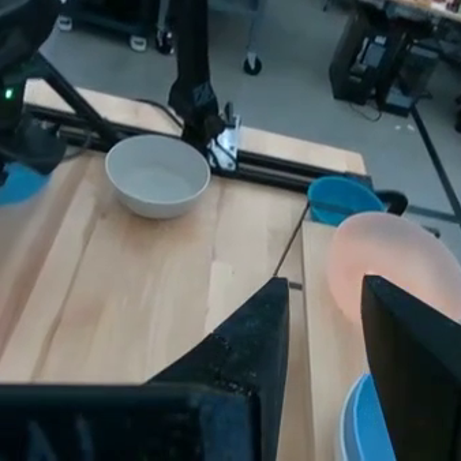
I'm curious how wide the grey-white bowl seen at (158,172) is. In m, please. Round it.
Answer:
0.17 m
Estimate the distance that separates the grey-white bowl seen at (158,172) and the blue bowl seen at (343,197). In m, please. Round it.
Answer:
0.35 m
